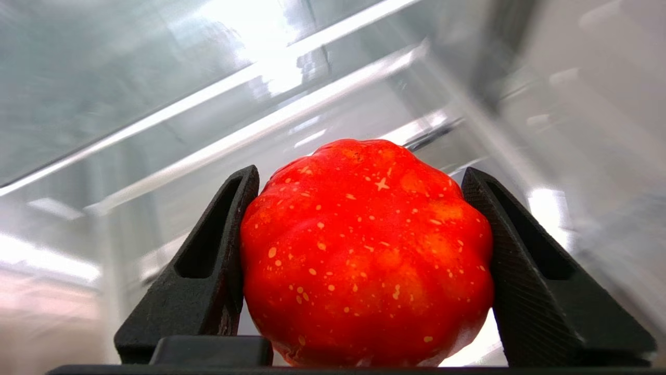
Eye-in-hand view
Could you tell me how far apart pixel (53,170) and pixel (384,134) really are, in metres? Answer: About 0.357m.
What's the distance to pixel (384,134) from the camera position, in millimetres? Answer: About 454mm.
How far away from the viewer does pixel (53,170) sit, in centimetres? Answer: About 28.8cm.
